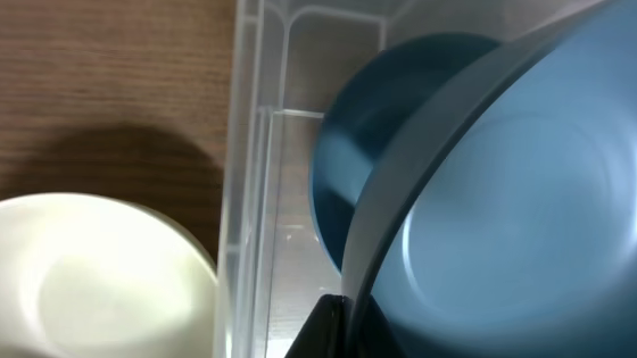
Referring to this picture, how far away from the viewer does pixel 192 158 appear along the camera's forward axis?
260 millimetres

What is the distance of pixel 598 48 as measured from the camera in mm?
107

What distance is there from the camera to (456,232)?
13.2 cm

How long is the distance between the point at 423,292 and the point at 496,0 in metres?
0.249

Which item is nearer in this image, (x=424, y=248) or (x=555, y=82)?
(x=555, y=82)

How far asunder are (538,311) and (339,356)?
0.375 feet

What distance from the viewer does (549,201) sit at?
13.0cm

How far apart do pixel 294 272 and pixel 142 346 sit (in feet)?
0.383

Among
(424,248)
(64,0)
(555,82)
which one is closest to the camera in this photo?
(555,82)

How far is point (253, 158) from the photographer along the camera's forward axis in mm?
264

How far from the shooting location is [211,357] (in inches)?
10.67

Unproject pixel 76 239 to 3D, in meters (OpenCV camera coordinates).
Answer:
(-0.159, 0.040, 0.250)

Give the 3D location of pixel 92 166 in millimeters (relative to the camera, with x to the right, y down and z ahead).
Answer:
(-149, -8, 252)

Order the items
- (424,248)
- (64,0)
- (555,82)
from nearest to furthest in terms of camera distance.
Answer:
(555,82), (424,248), (64,0)

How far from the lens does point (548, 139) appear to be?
122 mm

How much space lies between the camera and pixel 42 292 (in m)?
0.253

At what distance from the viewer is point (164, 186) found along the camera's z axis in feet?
0.849

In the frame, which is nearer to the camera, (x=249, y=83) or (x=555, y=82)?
(x=555, y=82)

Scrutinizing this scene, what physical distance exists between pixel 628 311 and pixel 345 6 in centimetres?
24.1

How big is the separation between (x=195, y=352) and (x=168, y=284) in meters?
0.054

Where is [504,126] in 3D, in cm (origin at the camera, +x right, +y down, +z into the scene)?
(6.2, -1.8, 12.0)

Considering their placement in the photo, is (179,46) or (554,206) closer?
(554,206)

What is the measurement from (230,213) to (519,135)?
0.649 ft
